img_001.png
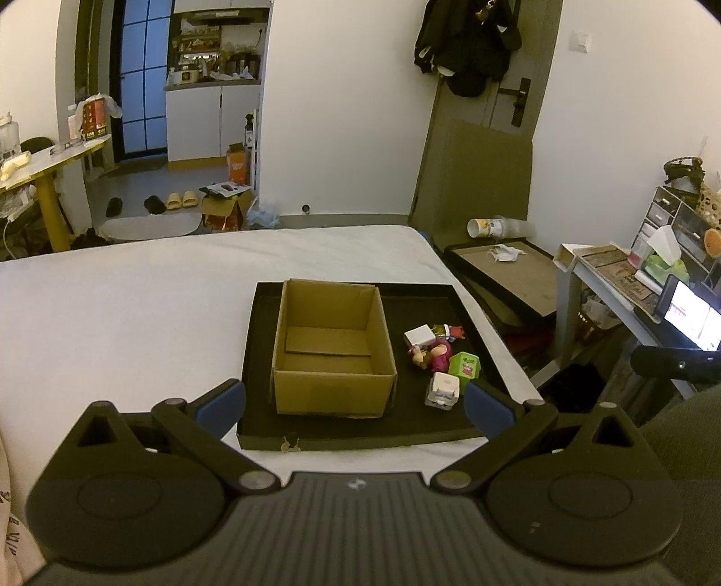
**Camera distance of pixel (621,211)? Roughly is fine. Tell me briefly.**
Close to 73 cm.

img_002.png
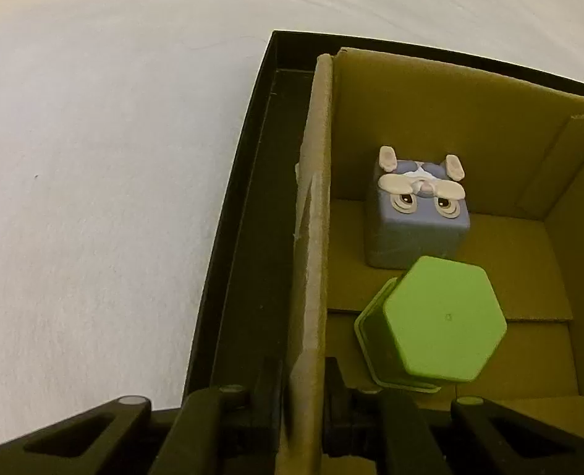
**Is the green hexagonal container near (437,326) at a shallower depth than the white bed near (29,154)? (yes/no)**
yes

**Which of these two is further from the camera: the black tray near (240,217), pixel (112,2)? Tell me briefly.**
It would be pixel (112,2).

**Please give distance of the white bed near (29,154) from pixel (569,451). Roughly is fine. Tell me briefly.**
It comes to 33 cm.

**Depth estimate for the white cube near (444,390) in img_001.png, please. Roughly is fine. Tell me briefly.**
I'd estimate 46 cm.

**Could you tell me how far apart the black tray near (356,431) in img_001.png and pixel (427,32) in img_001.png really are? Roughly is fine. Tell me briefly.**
Somewhere around 152 cm.

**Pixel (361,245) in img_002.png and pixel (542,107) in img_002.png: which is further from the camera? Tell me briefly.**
Pixel (361,245) in img_002.png is further away.

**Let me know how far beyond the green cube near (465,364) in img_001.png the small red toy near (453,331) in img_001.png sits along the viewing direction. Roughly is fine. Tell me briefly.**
Roughly 9 cm farther from the camera.

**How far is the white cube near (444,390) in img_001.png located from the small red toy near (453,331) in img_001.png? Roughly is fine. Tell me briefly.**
Estimated: 16 cm.

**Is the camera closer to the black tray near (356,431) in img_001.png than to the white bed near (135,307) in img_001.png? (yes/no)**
yes

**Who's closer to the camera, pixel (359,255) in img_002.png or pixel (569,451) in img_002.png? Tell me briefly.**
Pixel (569,451) in img_002.png is the nearer one.

